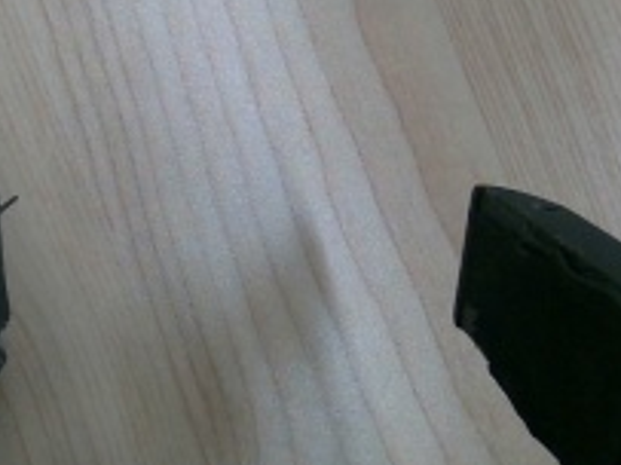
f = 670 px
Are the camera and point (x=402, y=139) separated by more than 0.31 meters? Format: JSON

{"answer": false}

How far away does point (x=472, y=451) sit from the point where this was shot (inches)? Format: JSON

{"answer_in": 6.1}

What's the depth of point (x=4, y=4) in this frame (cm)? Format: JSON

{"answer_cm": 12.7}

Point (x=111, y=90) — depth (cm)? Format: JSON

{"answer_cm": 13.3}

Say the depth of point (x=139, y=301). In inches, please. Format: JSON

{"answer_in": 5.2}

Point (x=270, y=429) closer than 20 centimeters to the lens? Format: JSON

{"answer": true}

